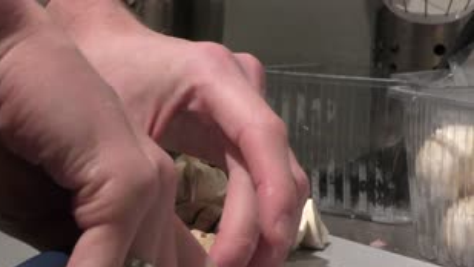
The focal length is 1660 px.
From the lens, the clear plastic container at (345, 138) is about 122 cm away.
